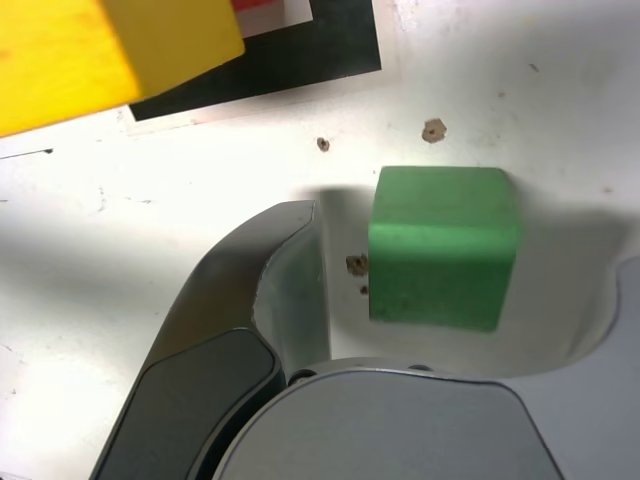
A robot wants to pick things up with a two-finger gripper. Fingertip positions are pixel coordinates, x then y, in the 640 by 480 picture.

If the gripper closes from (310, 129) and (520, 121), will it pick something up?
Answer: No

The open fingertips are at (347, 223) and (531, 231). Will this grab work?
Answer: Yes

